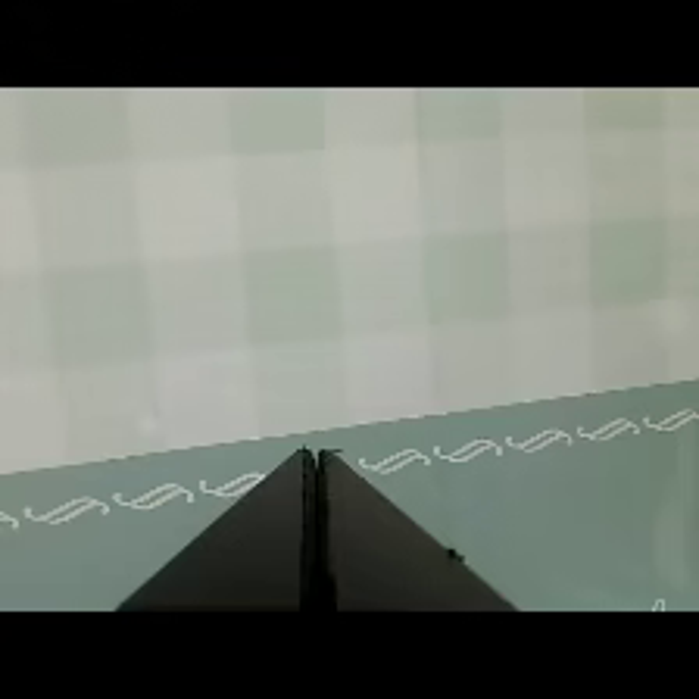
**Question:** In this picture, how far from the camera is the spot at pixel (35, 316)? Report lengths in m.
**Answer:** I'd say 0.29m.

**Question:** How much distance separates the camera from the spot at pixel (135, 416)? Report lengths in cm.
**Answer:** 31cm, roughly.

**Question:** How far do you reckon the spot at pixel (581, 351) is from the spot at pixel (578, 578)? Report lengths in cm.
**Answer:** That's roughly 11cm.

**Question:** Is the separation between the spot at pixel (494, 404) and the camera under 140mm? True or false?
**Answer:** False

